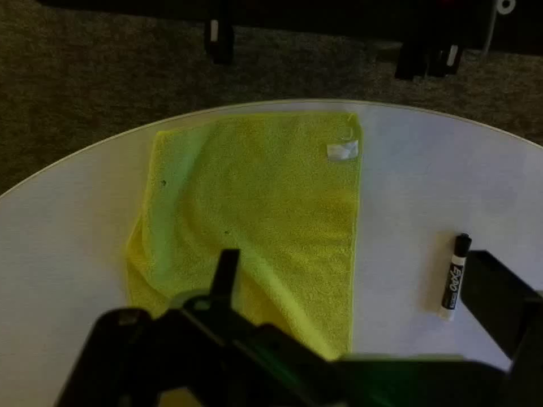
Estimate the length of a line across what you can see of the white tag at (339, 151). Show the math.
Real span ≈ 3.5 cm
Endpoints: (327, 153), (358, 149)
Apparent span = √((358 - 327)² + (153 - 149)²) = 31 px
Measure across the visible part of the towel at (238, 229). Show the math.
Real span ≈ 27.1 cm
Endpoints: (136, 224), (355, 236)
Apparent span = √((355 - 136)² + (236 - 224)²) = 219 px
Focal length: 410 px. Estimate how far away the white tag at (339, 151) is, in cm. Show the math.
Distance from the camera = focal length · real span / apparent span = 410 · 3.5 / 31 = 46.3 cm
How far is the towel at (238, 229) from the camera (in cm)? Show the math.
Distance from the camera = focal length · real span / apparent span = 410 · 27.1 / 219 = 50.7 cm
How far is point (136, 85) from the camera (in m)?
1.203
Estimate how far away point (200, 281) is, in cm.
53.8
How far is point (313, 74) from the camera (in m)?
1.194
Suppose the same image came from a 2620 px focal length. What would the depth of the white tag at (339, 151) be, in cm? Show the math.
Distance from the camera = focal length · real span / apparent span = 2620 · 3.5 / 31 = 295.8 cm
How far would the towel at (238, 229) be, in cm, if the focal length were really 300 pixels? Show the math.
Distance from the camera = focal length · real span / apparent span = 300 · 27.1 / 219 = 37.1 cm
